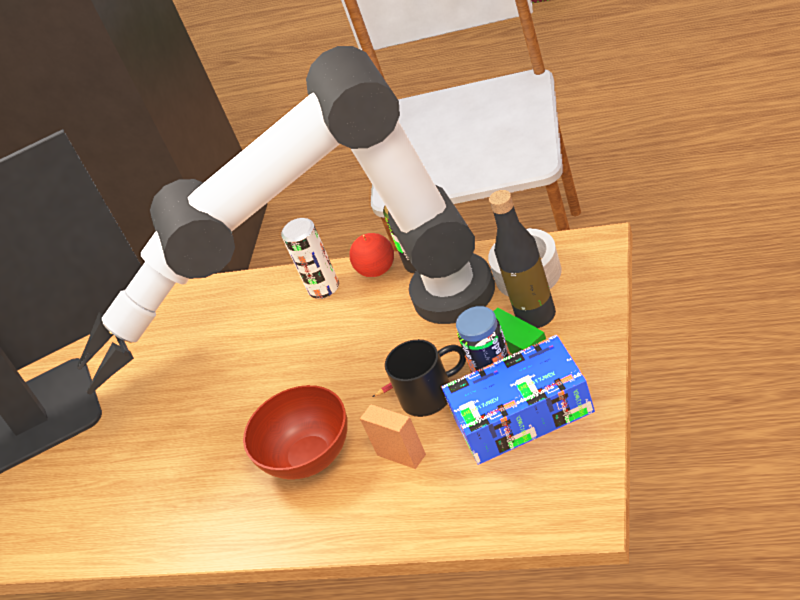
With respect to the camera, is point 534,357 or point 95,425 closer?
point 534,357

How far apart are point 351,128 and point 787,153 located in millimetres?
1994

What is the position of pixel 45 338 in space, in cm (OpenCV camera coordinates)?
(-54.1, 5.9, 200.6)

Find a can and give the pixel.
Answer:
(310, 258)

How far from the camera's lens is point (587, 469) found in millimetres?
1707

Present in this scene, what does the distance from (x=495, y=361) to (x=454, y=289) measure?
19.1 cm

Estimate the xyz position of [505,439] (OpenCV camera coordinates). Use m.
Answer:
(0.141, 0.186, 1.749)

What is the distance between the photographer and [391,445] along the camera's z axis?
1.78m

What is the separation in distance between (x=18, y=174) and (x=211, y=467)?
497 millimetres

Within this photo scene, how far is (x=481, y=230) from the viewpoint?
3519 mm

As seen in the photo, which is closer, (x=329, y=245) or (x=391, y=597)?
(x=391, y=597)

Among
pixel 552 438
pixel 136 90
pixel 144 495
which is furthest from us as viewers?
pixel 136 90

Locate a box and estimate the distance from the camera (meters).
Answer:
[518, 399], 1.738 meters

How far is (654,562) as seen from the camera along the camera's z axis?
264.6 centimetres

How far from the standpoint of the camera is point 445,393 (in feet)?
5.85

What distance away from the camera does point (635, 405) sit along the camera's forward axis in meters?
2.95

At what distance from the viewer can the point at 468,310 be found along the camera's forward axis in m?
1.80

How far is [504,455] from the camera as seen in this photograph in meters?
1.76

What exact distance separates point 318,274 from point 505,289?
30.0cm
